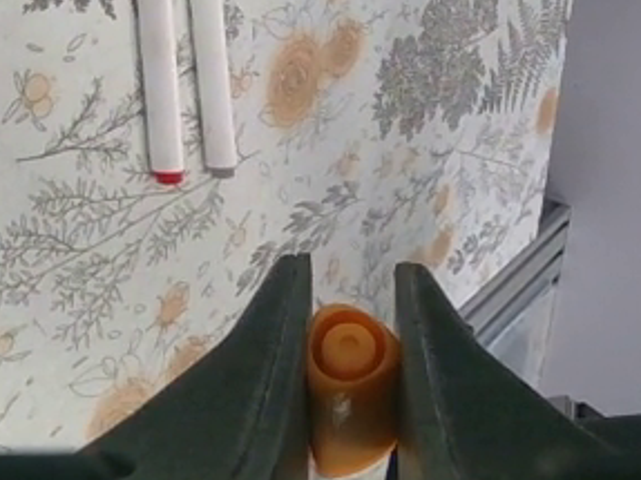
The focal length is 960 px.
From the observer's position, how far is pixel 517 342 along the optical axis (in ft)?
2.866

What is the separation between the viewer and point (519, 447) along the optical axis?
0.077 meters

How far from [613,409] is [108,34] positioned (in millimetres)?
751

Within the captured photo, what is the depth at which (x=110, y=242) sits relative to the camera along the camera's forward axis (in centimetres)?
38.1

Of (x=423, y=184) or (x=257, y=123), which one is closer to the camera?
(x=257, y=123)

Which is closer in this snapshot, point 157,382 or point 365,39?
point 157,382

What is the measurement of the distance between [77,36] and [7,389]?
0.130m

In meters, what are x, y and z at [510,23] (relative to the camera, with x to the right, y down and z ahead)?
(0.131, -0.149, 0.645)

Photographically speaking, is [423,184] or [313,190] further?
[423,184]

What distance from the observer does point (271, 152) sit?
0.455 m

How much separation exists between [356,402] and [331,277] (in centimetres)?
42.6

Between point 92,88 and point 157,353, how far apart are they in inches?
5.25

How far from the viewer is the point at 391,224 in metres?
0.588

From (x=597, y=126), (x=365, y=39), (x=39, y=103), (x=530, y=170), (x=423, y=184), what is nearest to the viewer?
(x=39, y=103)

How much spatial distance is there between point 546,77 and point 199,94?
1.386 feet

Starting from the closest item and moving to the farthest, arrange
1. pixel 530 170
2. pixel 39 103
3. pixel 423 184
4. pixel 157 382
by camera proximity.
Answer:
pixel 39 103
pixel 157 382
pixel 423 184
pixel 530 170

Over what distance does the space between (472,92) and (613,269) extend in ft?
1.119

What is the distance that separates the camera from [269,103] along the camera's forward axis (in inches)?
17.32

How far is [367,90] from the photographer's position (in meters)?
0.513

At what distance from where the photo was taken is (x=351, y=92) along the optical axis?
498mm

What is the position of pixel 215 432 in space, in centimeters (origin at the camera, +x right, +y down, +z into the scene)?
(-0.8, 1.6, 8.2)

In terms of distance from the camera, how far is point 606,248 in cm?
88.8

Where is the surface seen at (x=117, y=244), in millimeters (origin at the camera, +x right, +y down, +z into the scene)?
(-79, 1, 385)
